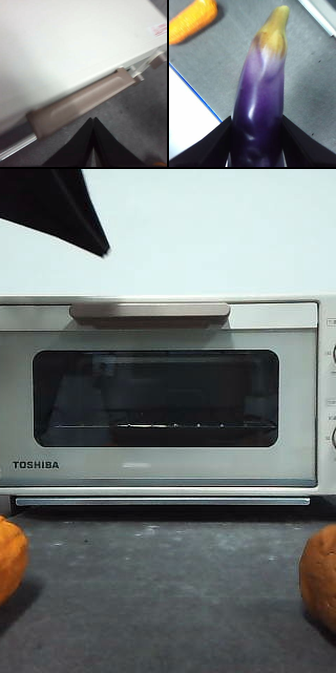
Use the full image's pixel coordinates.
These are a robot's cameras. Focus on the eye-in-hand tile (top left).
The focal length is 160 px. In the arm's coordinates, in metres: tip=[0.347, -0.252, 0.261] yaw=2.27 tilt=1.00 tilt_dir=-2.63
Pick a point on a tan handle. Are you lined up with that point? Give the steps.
Tan handle: at (80, 101)
Where the gripper would land if lowered straight down: (87, 131)
Offset right in the image: about -0.005 m
Offset up in the image: about 0.037 m
Image right, in the arm's axes = (cos(yaw), sin(yaw)) = (cos(2.27), sin(2.27)) = (-0.644, 0.765)
Image up, in the arm's axes = (-sin(yaw), cos(yaw)) = (-0.765, -0.644)
Move = offset right * image right + offset up * image up = -0.005 * (-0.644, 0.765) + 0.037 * (-0.765, -0.644) = (-0.025, -0.028) m
Goal = tip + move = (0.347, -0.252) + (-0.025, -0.028) = (0.322, -0.280) m
Length of the move = sqrt((-0.025)^2 + (-0.028)^2) = 0.038 m
Lined up (within 0.02 m)? 0.038 >= 0.02, so no
